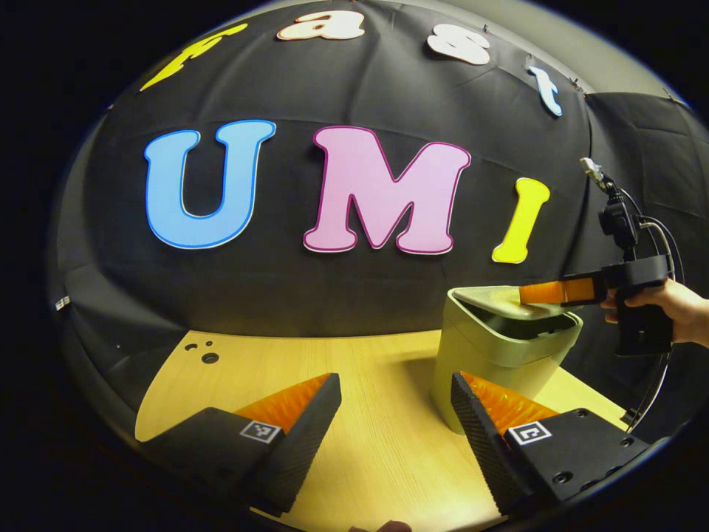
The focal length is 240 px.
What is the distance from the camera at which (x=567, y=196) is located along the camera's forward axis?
1.755 feet

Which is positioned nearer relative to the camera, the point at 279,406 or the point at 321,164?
the point at 279,406

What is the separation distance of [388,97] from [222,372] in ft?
2.707

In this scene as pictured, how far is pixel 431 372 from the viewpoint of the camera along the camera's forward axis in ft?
1.703

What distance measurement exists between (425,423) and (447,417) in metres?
0.047

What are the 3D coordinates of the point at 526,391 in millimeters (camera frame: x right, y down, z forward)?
(272, 237, 259)

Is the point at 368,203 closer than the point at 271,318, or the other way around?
the point at 368,203

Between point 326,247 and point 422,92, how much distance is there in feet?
1.563

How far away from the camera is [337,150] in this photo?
42.6 centimetres

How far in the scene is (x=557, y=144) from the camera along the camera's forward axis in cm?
46.5

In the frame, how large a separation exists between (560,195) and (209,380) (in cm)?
119.9

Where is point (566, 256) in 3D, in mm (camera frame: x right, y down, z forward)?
(780, -47, 622)

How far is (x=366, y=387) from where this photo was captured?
474mm

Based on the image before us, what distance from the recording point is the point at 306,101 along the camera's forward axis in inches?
14.71

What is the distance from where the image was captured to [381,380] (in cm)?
49.9

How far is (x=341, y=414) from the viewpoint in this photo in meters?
0.391

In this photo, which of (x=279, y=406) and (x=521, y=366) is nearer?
(x=279, y=406)
